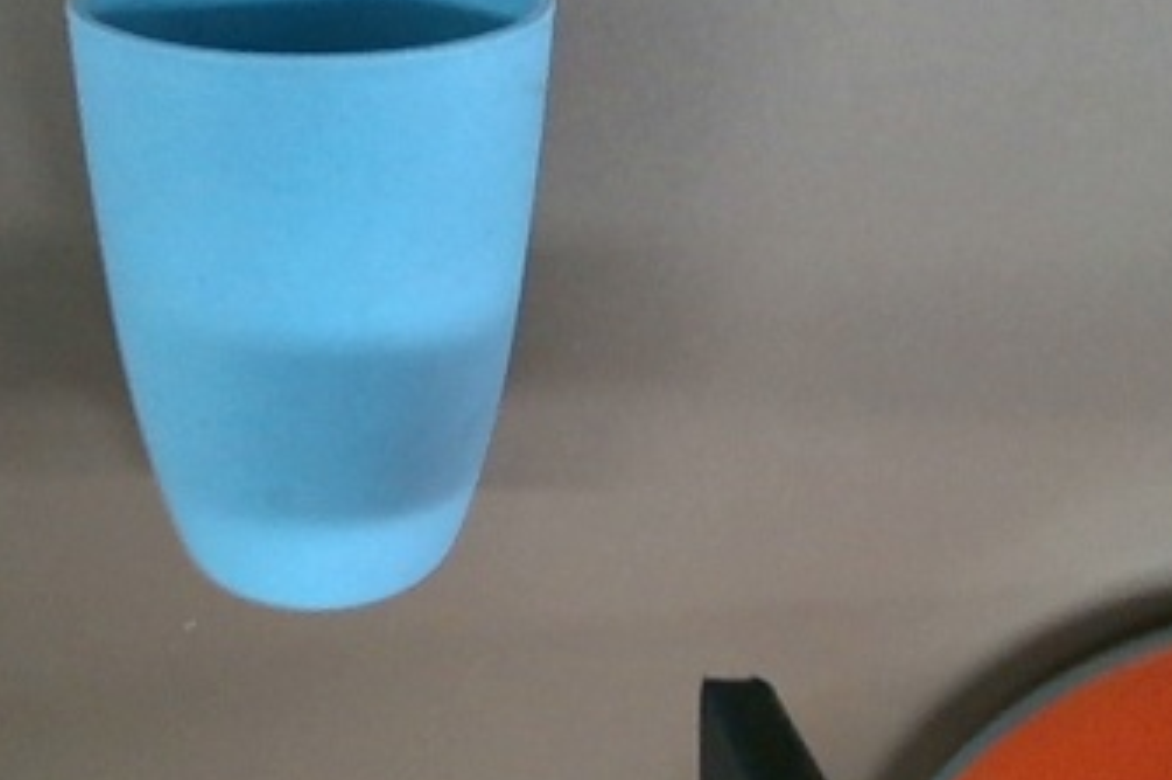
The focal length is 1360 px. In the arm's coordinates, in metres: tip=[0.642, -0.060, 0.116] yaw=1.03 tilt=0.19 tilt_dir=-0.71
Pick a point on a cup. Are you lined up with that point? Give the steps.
Cup: pixel (306, 292)
Spot straight below the gripper: (334, 464)
Error right in the picture ≈ -0.003 m
Error up in the picture ≈ 0.033 m
Picture right, in the arm's axes = (cos(yaw), sin(yaw)) = (cos(1.03), sin(1.03)) = (0.515, 0.857)
Picture up, in the arm's axes = (-sin(yaw), cos(yaw)) = (-0.857, 0.515)
Move = error right * picture right + error up * picture up = -0.003 * (0.515, 0.857) + 0.033 * (-0.857, 0.515) = (-0.030, 0.014) m
Target = tip + move = (0.642, -0.060) + (-0.030, 0.014) = (0.612, -0.046) m
Distance to move = sqrt((-0.030)^2 + 0.014^2) = 0.033 m
Lined up (within 0.02 m)? 0.033 >= 0.02, so no
